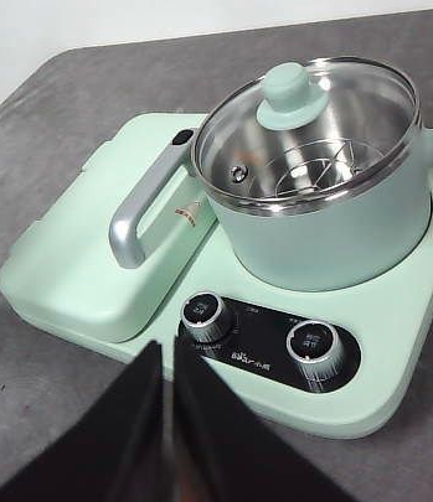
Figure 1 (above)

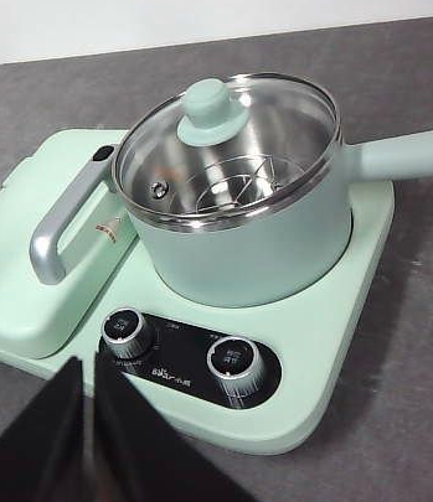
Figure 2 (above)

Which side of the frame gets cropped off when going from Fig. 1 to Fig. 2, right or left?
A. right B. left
B. left
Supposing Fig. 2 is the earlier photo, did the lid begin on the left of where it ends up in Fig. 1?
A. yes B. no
A. yes
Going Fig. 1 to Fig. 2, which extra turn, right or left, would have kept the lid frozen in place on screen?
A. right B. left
B. left
